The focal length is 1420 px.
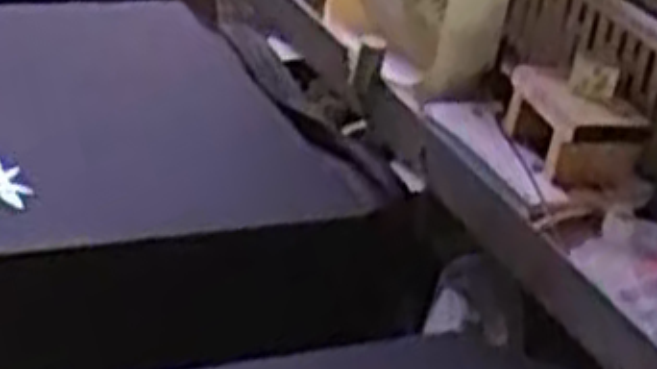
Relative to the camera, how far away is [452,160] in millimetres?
1300

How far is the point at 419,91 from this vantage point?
1.47 meters

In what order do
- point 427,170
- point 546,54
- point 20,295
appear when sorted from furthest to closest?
point 546,54, point 427,170, point 20,295

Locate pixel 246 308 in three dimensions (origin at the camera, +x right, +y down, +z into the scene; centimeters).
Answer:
(-7.2, 10.9, 124.9)

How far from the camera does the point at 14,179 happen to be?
1139mm

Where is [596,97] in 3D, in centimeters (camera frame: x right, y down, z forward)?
(23.8, -7.8, 127.4)

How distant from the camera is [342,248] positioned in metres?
1.28

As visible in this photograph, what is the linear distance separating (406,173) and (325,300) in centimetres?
14.1

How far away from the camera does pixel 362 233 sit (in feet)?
4.20

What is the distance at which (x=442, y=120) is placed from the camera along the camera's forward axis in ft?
4.48

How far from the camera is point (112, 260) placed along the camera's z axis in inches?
43.68

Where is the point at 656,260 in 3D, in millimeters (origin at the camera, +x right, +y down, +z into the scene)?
(262, 61, 1152)

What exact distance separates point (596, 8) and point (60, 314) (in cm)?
63.7

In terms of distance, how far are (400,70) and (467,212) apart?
0.24m

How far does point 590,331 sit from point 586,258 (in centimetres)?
6.3

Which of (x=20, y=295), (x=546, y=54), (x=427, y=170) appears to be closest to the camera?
(x=20, y=295)

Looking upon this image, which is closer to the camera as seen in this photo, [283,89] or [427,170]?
[427,170]

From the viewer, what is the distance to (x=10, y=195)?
1115 millimetres

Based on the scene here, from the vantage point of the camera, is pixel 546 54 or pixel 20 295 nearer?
pixel 20 295

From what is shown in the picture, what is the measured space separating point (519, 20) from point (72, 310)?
1.916ft

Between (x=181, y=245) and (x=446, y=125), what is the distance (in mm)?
333

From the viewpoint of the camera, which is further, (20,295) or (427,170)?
(427,170)

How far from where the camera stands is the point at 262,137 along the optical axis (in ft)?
4.71
